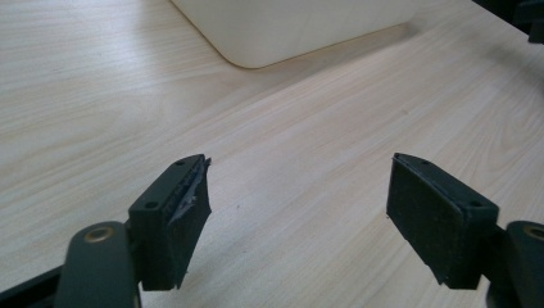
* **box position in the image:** column 282, row 28
